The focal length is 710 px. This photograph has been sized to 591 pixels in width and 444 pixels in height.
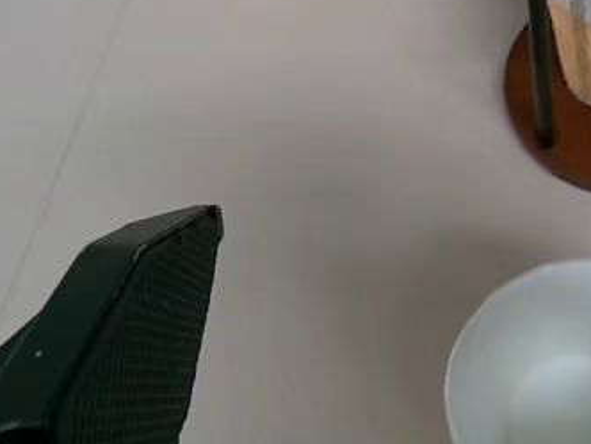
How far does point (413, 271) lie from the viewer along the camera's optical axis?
0.948 ft

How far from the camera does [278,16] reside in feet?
1.189

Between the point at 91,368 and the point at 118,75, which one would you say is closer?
the point at 91,368

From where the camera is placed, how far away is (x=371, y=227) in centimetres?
30.2

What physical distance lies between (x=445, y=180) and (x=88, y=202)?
0.577 ft

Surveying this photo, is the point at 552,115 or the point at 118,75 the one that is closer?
the point at 552,115

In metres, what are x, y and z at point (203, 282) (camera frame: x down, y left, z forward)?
(0.008, 0.012, 0.101)

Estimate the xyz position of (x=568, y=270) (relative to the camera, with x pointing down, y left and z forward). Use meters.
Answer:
(0.014, -0.078, 0.195)

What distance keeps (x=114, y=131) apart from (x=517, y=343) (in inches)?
9.14

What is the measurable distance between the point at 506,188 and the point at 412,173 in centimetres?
4.2

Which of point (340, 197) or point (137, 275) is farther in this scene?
point (340, 197)

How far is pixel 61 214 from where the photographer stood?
36.0cm

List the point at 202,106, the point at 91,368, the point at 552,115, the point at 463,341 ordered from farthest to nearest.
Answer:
the point at 202,106 > the point at 552,115 > the point at 463,341 > the point at 91,368

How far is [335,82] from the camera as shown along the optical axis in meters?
0.335

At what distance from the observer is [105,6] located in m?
0.406

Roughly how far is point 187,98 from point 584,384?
9.06 inches

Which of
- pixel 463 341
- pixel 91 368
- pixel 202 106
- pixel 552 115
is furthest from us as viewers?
pixel 202 106

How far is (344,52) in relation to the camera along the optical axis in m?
0.340

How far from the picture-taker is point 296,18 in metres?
0.358

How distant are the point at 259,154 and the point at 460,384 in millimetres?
161

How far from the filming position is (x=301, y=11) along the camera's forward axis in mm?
359

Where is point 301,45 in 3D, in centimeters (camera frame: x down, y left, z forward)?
(-8.9, -0.3, 35.1)

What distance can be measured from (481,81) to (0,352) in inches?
10.82
